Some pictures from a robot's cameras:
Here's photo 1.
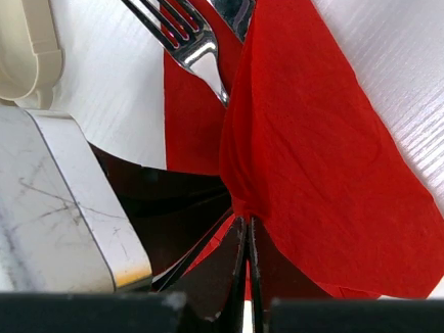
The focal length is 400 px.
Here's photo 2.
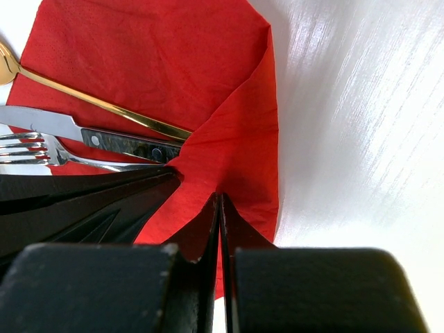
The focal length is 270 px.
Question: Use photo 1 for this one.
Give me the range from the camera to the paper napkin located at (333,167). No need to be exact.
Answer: 20cm

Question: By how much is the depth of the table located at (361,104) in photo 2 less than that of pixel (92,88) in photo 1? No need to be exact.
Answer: 13cm

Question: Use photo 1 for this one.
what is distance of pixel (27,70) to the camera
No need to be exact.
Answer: 24cm

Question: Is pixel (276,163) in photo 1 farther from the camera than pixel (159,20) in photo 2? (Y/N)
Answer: Y

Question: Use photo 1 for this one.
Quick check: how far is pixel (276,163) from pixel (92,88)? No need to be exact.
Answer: 12cm

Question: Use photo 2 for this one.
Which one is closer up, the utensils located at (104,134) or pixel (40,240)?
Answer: pixel (40,240)

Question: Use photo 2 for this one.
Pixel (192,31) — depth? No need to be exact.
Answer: 12cm

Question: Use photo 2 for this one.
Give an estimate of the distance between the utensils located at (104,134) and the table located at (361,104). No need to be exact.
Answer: 14cm

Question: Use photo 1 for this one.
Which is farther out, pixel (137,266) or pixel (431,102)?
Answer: pixel (431,102)

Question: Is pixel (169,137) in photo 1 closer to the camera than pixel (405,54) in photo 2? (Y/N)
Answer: N

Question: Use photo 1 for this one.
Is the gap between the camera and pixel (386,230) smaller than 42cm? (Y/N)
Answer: Y

